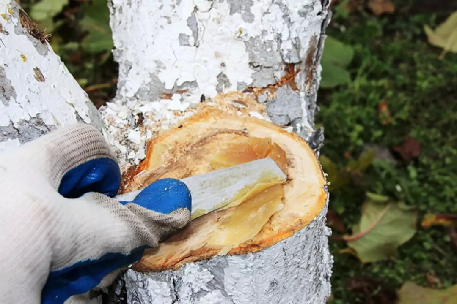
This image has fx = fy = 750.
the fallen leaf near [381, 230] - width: 72 millimetres
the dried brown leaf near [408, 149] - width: 27 millimetres
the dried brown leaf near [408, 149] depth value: 857 millimetres
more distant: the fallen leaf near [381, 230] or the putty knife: the fallen leaf
